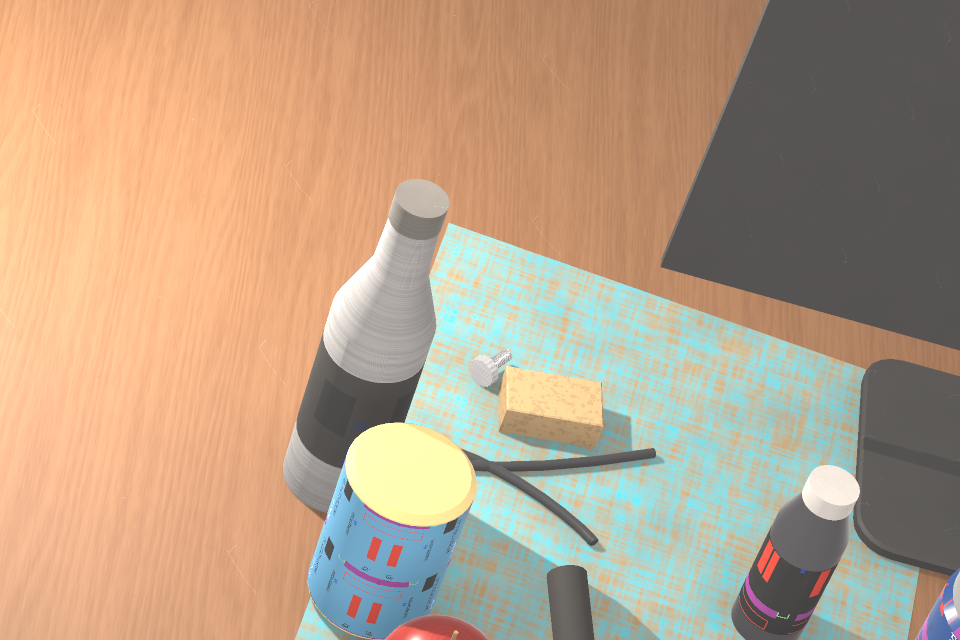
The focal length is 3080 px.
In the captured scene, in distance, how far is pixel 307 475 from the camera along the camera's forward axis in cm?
178.3

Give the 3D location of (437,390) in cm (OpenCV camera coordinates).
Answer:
(-2.6, 4.3, 188.7)

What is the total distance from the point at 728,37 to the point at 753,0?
5.3 cm

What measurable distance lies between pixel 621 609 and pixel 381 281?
262 millimetres

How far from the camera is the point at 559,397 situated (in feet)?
6.161

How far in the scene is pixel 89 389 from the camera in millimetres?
1817

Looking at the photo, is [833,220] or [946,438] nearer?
[833,220]

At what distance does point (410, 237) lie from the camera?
1.658m

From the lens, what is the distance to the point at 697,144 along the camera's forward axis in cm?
211.1

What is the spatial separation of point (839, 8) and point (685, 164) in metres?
0.403

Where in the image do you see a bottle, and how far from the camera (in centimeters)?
(797, 558), 175.1 centimeters

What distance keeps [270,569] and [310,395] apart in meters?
0.102

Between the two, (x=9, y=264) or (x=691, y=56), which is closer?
(x=9, y=264)

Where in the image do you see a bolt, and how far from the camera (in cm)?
[488,367], 188.5 cm

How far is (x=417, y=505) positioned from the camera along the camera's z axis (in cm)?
166.8

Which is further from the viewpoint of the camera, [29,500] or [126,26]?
[126,26]

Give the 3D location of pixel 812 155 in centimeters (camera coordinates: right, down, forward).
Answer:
(19.2, -9.5, 177.4)

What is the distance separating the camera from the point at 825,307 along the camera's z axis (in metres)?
1.854

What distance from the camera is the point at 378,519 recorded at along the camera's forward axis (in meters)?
1.666
